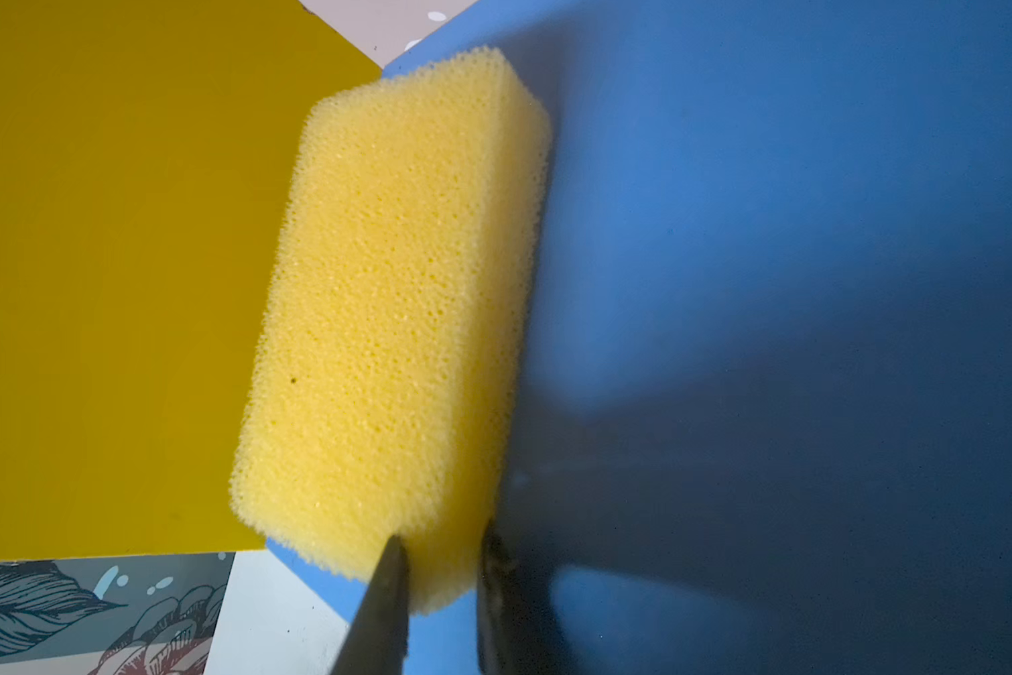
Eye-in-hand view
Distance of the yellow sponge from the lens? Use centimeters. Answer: 10.2 cm
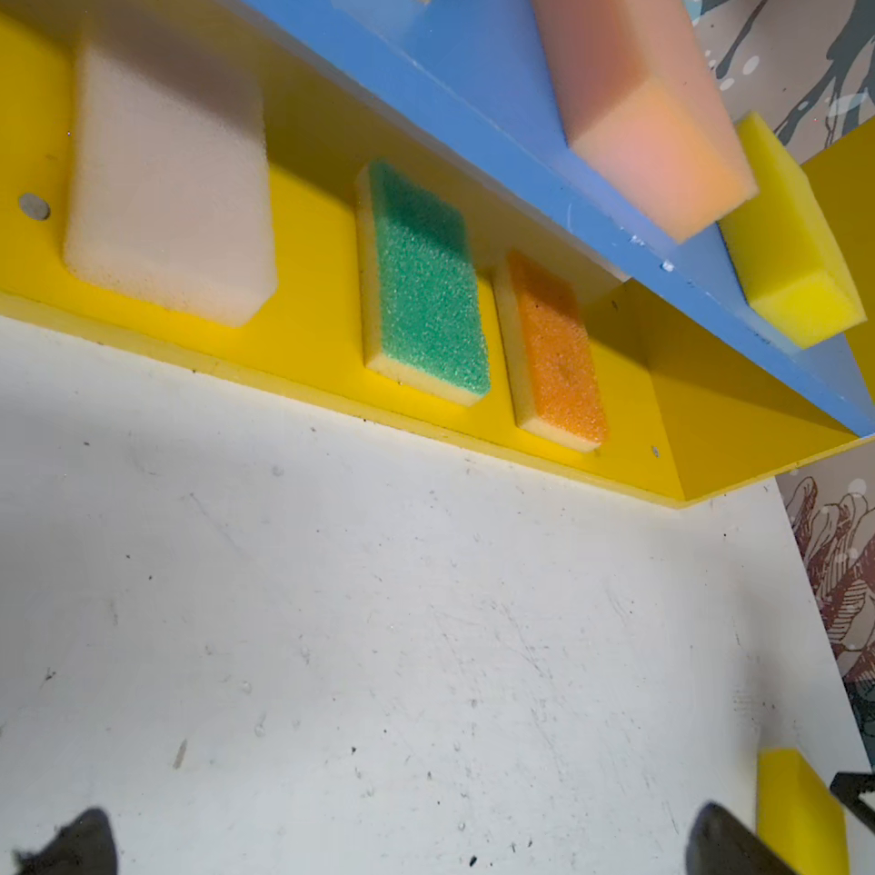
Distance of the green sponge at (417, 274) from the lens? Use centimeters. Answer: 31.5 cm
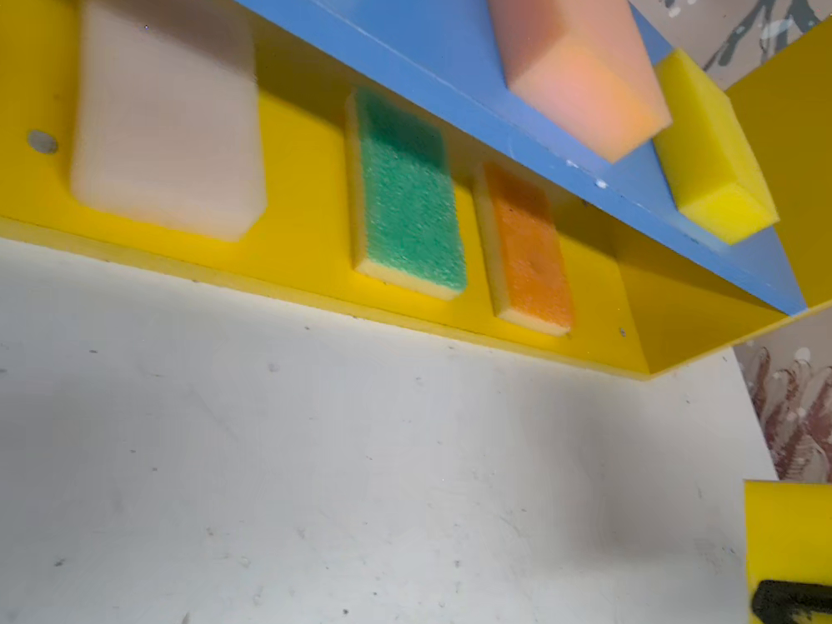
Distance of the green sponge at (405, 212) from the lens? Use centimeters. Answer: 32.4 cm
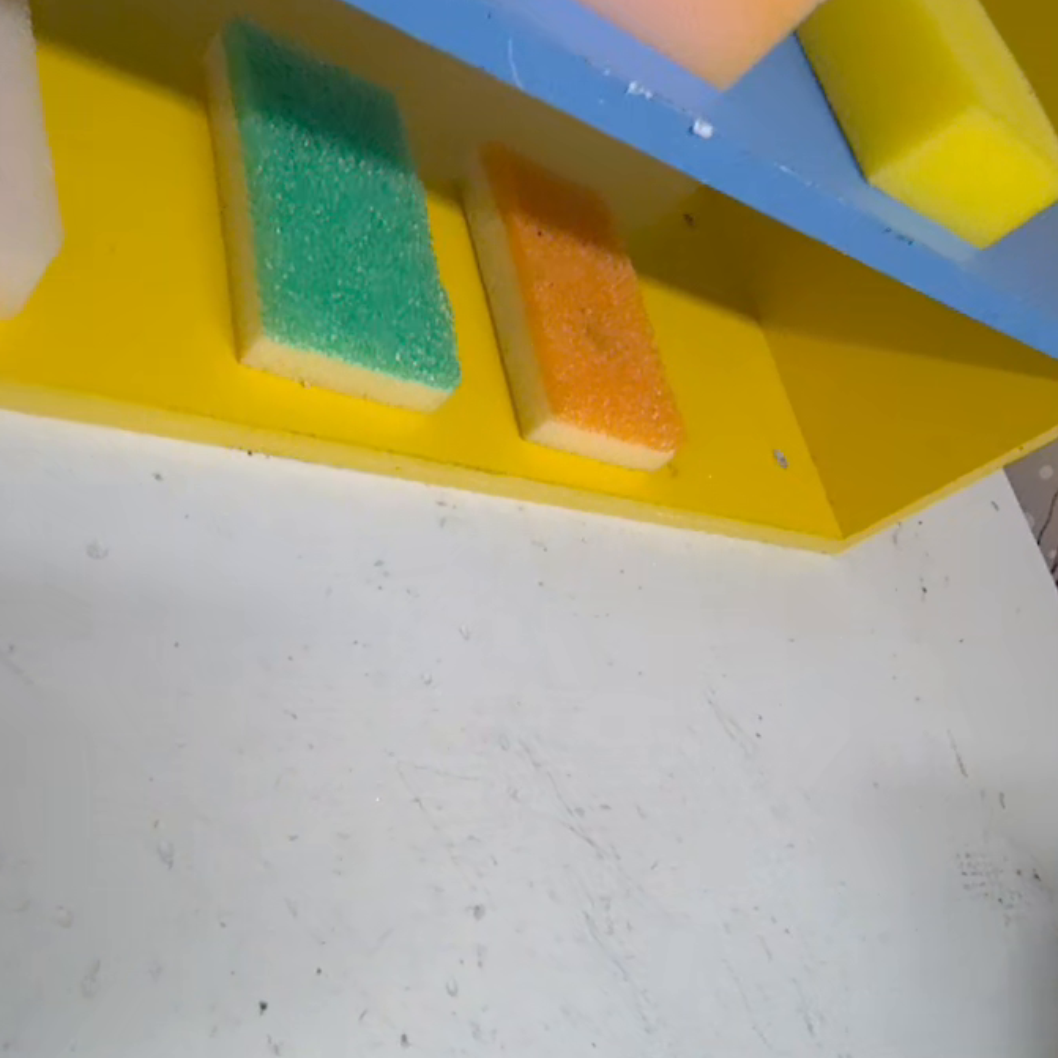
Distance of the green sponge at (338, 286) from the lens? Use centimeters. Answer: 31.3 cm
